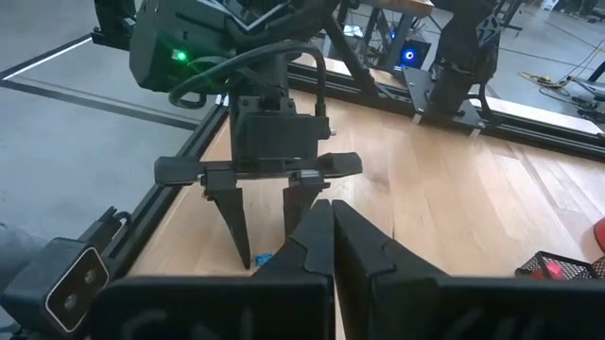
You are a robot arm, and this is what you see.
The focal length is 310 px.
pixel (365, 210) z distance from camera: 35.2 cm.
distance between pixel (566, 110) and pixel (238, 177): 375.7 cm.
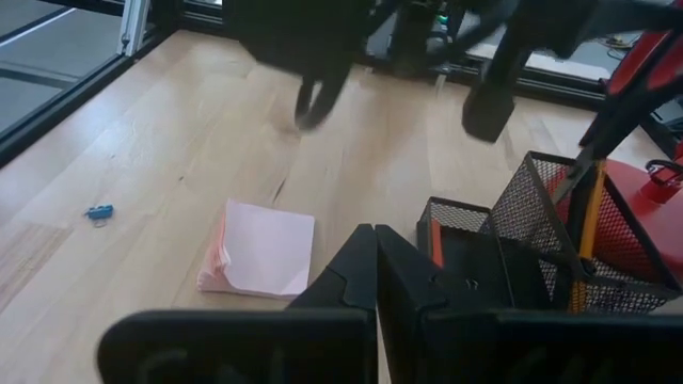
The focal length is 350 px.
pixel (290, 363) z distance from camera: 3.5 cm.
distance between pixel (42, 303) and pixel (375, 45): 47.8 cm.
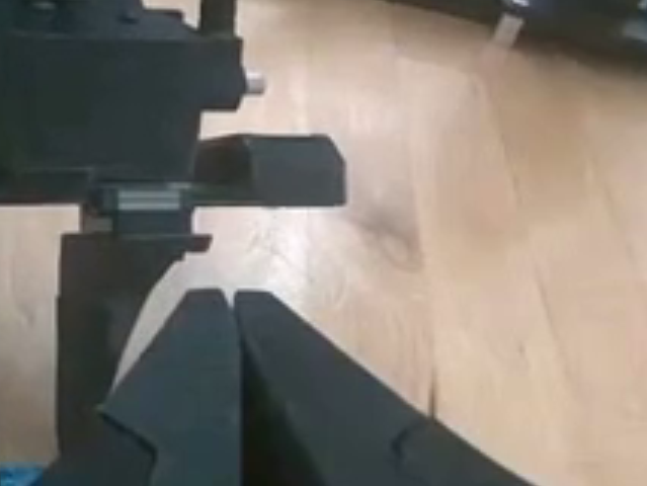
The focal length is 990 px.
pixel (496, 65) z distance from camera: 53.7 cm.
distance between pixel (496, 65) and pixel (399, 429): 47.9 cm.
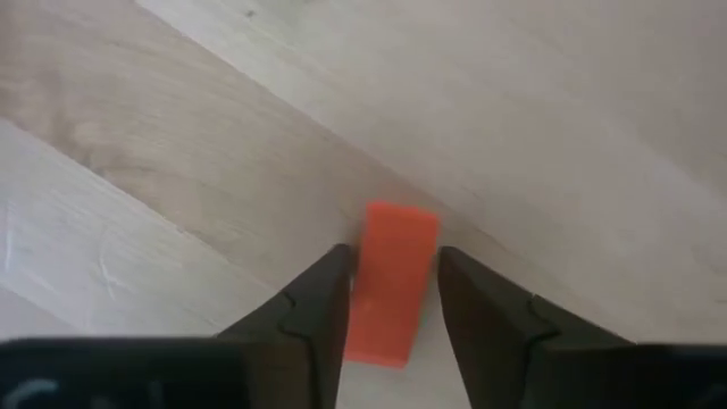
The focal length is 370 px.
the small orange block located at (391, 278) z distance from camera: 10.2 cm.
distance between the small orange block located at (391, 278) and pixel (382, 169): 3.0 cm.
